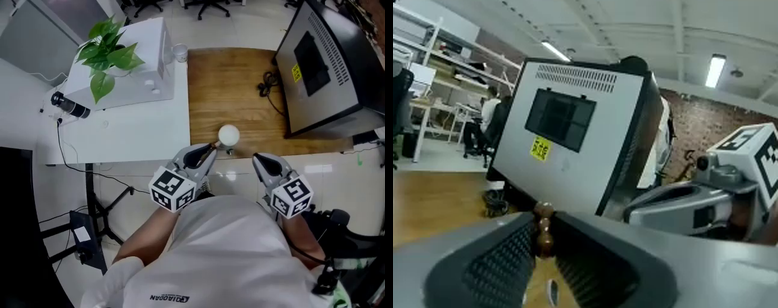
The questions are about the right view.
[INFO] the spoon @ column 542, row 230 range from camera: 0.11 m
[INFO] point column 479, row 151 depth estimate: 2.73 m
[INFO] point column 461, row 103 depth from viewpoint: 2.91 m
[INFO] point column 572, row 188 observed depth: 0.49 m
